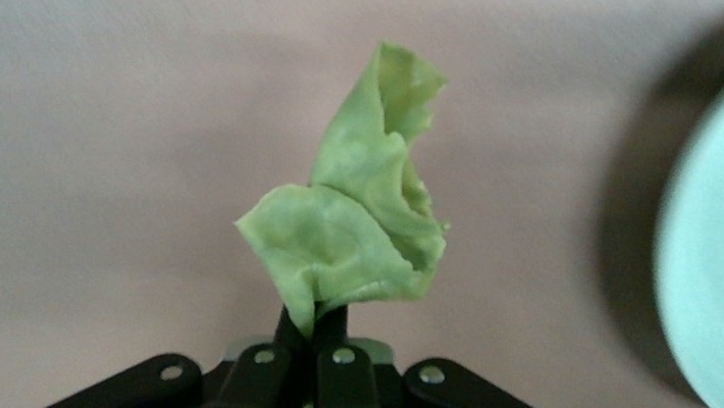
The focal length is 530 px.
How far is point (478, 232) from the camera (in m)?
0.216
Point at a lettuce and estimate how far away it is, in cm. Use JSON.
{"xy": [351, 236], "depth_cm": 12.6}
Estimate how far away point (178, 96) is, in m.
0.203
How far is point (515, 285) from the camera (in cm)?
22.1
